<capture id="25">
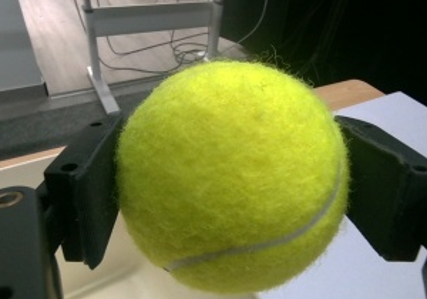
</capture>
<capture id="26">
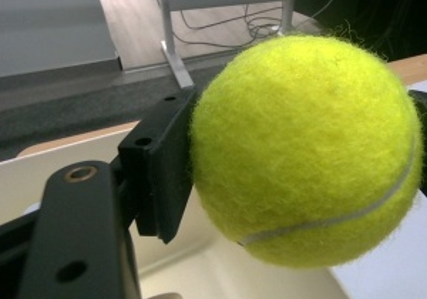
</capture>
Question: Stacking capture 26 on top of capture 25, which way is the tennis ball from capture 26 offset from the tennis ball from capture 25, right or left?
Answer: Right

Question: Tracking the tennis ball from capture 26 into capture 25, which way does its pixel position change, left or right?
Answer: Left

